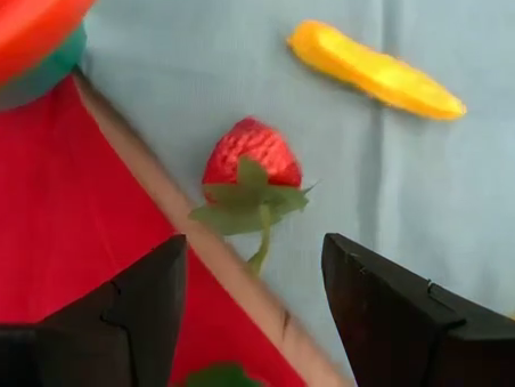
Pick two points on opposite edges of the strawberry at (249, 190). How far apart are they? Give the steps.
Actual size ≈ 3.8 cm
Opposite edges: (220, 232), (284, 141)
Apparent size = √((284 − 220)² + (232 − 141)²) = 111 px
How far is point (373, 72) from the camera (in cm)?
12.9
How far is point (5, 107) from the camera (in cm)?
12.5
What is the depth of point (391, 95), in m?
0.130
